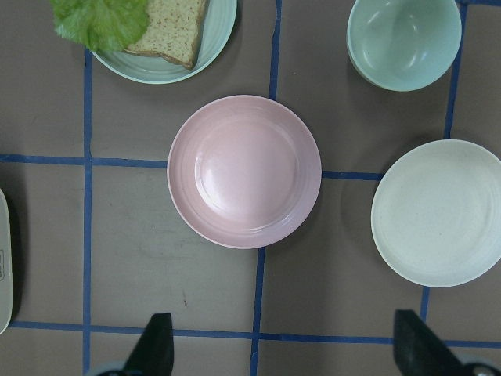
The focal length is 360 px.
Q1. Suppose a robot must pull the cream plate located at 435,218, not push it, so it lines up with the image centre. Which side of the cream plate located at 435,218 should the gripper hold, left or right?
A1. left

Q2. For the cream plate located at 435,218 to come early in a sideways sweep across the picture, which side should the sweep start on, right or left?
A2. right

